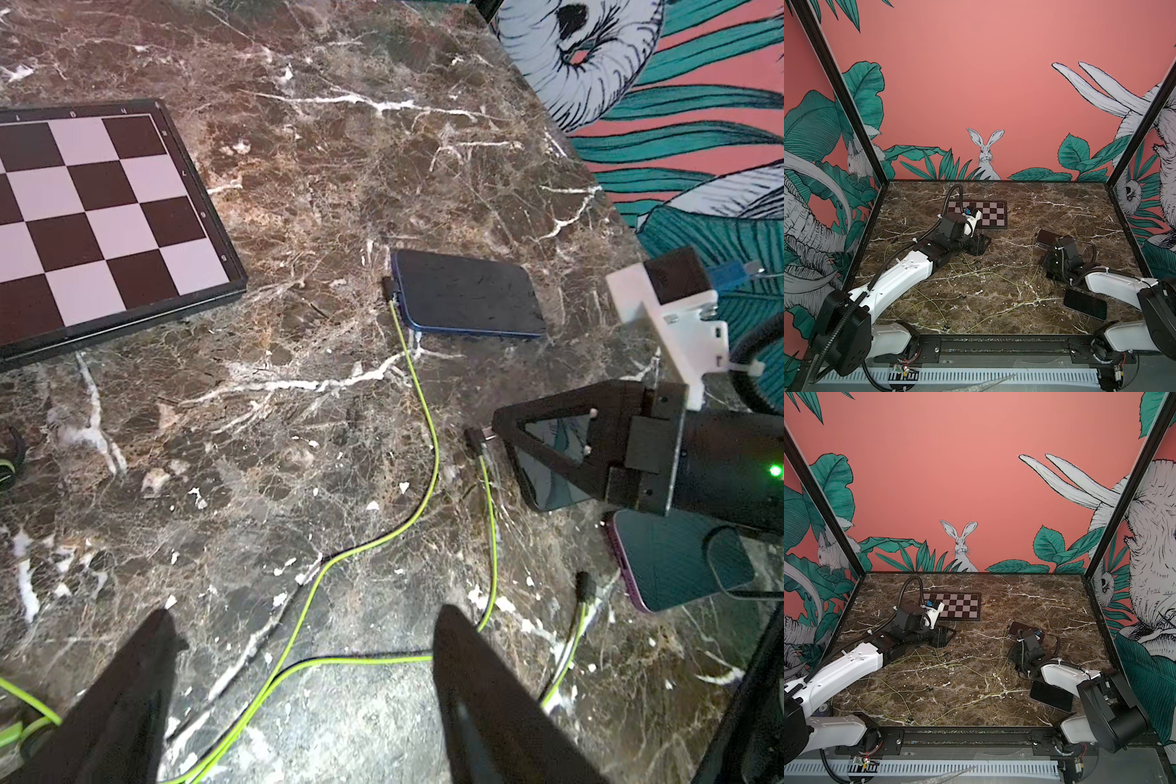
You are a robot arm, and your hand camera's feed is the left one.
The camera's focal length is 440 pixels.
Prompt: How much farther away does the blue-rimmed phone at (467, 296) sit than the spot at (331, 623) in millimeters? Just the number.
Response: 147

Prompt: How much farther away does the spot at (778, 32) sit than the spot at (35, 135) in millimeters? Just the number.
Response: 309

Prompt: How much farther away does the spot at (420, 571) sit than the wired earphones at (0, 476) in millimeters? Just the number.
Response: 121

